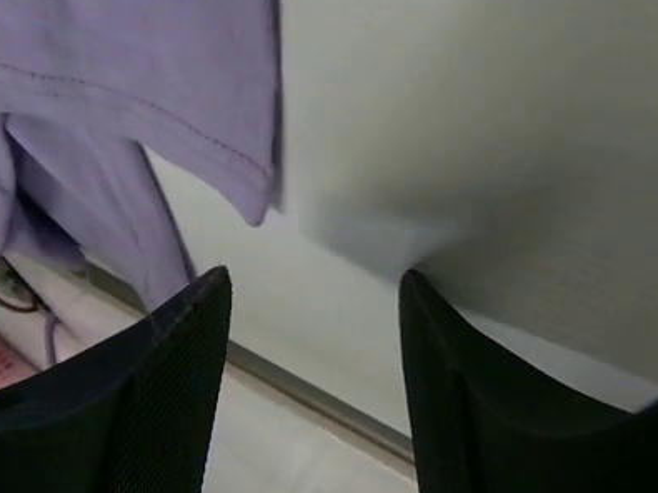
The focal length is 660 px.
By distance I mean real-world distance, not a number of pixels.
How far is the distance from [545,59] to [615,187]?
0.89 inches

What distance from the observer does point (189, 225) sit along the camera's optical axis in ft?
0.688

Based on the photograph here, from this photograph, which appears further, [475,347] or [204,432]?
[204,432]

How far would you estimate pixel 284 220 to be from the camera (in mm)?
167

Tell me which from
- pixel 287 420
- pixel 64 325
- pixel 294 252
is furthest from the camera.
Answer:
pixel 64 325

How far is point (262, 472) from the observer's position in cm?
38.8

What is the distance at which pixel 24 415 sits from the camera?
0.072 metres

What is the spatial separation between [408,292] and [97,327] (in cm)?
29.3

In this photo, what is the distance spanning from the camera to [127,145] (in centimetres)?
18.7

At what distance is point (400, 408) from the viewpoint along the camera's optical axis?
8.23 inches

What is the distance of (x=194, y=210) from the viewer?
0.651 feet

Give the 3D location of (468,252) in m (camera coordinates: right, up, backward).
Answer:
(0.027, -0.001, -0.128)

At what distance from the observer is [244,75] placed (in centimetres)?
13.1

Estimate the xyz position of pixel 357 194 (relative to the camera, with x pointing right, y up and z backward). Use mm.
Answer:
(6, 11, -137)

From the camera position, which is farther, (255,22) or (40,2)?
(40,2)

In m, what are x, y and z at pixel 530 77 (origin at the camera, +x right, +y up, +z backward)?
(0.028, 0.024, -0.090)

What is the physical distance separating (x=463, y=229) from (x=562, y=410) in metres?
0.054

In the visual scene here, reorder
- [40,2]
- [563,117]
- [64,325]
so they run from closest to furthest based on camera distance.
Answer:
1. [563,117]
2. [40,2]
3. [64,325]

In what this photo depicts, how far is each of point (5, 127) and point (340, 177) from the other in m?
0.130

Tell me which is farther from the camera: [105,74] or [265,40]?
[105,74]

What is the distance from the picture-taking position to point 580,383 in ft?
0.449

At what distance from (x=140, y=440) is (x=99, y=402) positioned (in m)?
0.011

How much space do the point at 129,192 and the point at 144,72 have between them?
0.199ft
